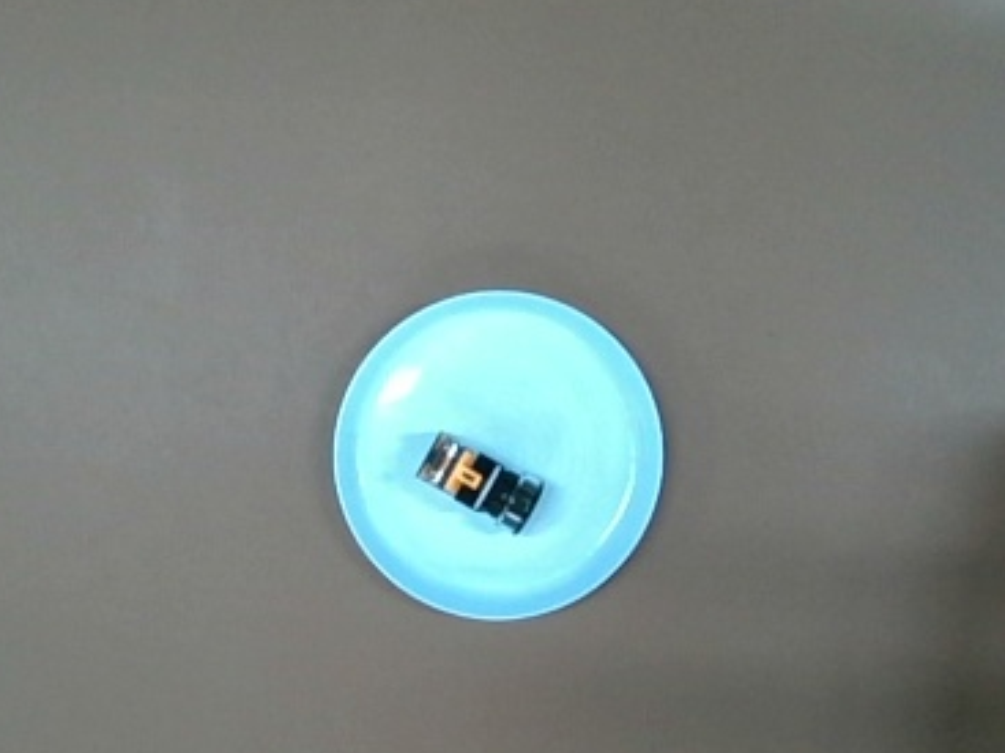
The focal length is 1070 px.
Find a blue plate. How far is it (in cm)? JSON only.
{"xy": [502, 368], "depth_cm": 61.0}
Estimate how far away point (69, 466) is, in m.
0.628
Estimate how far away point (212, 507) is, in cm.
62.6
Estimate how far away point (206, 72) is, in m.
0.610
